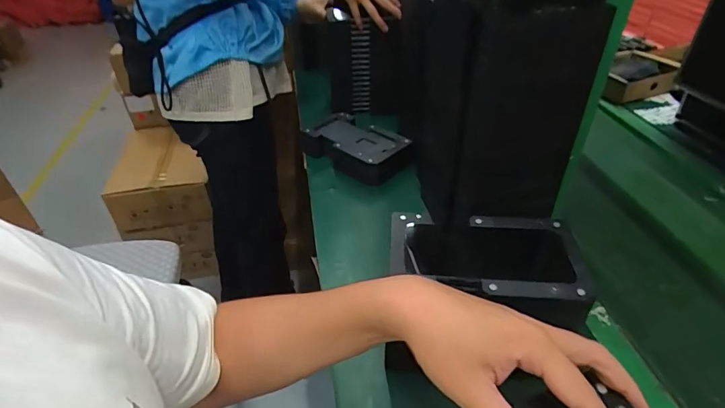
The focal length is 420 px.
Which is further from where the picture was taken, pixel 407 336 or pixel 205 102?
pixel 205 102

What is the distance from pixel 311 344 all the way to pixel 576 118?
0.370 m

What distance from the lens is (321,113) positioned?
1.000 metres

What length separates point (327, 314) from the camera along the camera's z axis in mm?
329

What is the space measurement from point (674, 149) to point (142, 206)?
1440 millimetres

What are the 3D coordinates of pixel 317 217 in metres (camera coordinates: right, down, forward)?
(-0.078, 0.023, 0.735)

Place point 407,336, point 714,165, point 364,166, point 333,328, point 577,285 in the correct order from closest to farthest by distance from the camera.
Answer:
point 407,336, point 333,328, point 577,285, point 364,166, point 714,165

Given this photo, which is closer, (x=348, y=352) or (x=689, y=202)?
(x=348, y=352)

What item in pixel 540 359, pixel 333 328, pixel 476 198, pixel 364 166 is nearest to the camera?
pixel 540 359

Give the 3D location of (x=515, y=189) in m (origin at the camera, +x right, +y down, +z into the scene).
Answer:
(0.202, -0.019, 0.558)

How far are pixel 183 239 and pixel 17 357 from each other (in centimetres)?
134.1

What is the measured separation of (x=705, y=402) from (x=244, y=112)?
2.615ft

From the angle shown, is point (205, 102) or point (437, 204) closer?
point (437, 204)

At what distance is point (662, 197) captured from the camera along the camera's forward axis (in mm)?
727

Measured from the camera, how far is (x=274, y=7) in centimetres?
80.7

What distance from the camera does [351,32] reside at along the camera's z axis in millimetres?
909

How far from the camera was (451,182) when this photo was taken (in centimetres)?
62.4

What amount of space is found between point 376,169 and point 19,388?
1.956 ft

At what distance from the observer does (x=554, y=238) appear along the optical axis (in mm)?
580

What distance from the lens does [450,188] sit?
24.81 inches

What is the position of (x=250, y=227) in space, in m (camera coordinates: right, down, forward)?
(-0.321, 0.068, 1.211)

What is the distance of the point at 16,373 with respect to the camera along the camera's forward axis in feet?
0.630

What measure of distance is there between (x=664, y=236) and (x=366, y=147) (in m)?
0.539
